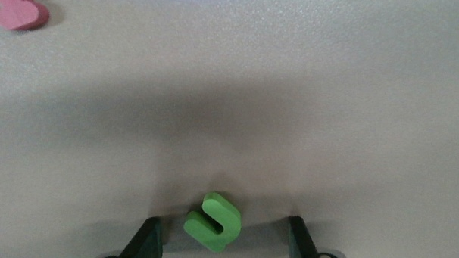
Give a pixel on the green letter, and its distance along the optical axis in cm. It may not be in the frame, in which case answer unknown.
[229, 225], 14.1cm
